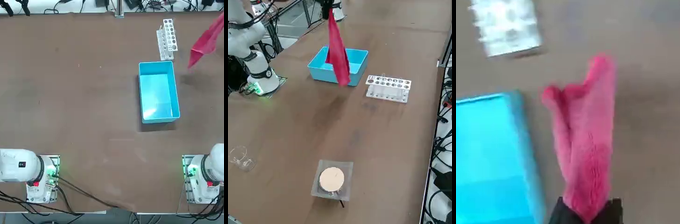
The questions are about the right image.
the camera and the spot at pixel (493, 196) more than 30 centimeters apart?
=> yep
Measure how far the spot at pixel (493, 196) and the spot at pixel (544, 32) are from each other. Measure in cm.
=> ~39.3 centimeters
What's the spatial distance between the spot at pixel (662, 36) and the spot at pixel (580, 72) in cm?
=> ~18.3 centimeters
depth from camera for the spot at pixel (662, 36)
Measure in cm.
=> ~59.0 centimeters
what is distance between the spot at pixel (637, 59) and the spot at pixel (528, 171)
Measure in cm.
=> ~32.1 centimeters
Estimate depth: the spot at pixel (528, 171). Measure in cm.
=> ~62.1 centimeters
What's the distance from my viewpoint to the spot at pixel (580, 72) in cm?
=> ~62.5 centimeters
